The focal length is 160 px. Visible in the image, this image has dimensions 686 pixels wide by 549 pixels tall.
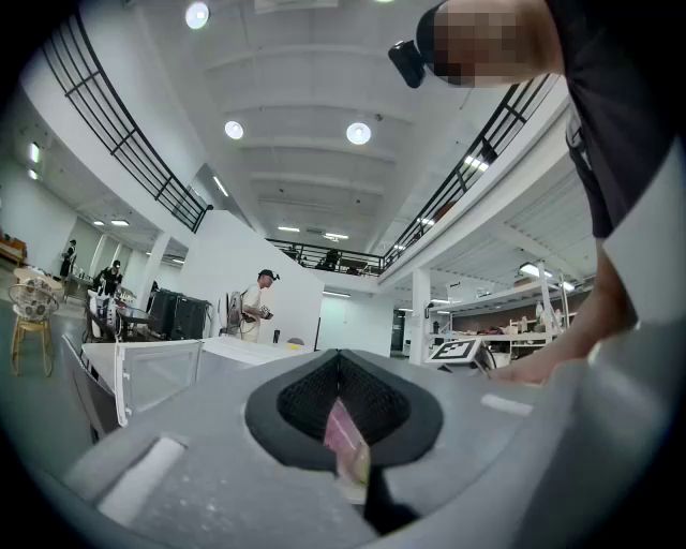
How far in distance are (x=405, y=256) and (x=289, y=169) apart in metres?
4.658

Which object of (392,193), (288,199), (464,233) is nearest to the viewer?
(464,233)

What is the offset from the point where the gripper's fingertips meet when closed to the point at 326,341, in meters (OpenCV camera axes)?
(-0.560, 2.384, 5.351)

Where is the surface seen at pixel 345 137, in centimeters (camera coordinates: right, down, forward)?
(10.4, -377.7, 374.8)

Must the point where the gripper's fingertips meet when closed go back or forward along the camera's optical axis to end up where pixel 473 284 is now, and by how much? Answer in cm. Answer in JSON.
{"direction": "forward", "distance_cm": 160.3}

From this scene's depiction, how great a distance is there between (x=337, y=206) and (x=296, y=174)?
191.9cm

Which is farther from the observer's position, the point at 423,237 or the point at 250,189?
the point at 250,189

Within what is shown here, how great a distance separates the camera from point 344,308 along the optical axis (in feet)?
19.217

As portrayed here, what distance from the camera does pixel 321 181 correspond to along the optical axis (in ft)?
16.789

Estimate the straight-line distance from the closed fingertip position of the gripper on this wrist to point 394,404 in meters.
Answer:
0.054

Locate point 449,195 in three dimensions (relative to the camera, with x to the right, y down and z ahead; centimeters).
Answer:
(199.1, -143.1, 250.7)

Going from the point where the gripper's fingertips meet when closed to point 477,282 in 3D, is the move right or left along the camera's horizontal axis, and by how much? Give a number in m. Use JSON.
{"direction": "right", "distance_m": 1.733}

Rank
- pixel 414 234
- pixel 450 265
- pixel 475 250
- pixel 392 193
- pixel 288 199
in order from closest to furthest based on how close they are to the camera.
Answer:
pixel 475 250 < pixel 450 265 < pixel 414 234 < pixel 392 193 < pixel 288 199

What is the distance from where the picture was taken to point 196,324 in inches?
98.74

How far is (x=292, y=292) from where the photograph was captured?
3294 mm

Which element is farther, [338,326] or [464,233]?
[338,326]

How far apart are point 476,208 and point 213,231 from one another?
5326 millimetres

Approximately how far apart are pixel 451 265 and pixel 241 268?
4542 mm

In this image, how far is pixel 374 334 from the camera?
18.654ft

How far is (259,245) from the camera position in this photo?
11.517 ft

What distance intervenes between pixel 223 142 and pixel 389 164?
515.5 cm

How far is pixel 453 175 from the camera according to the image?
82.80 inches

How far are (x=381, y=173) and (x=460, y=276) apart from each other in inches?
150.26

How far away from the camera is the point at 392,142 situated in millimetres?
3688

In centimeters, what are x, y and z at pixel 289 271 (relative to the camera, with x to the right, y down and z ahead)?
(-113.2, -2.3, 342.6)

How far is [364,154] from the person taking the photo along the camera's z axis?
13.586 feet

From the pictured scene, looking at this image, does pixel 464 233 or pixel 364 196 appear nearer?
pixel 464 233
